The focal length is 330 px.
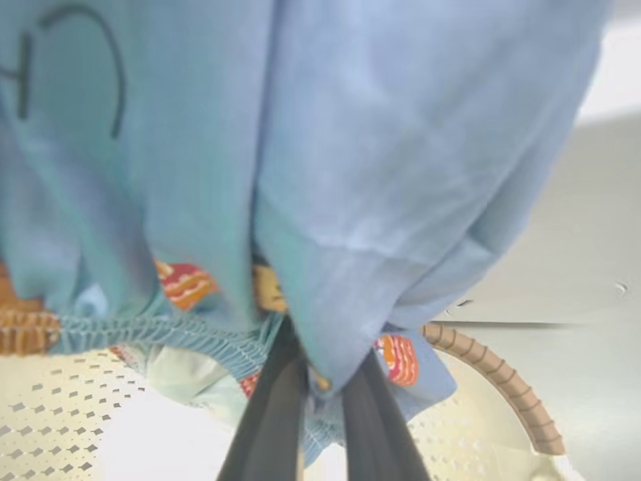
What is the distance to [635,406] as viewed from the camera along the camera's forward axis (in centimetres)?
35.1

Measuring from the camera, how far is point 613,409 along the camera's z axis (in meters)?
0.340

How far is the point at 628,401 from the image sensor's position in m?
0.351

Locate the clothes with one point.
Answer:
(288, 166)

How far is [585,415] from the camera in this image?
0.327 metres

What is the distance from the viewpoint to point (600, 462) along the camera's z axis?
0.310 m

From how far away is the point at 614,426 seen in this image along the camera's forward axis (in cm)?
33.1
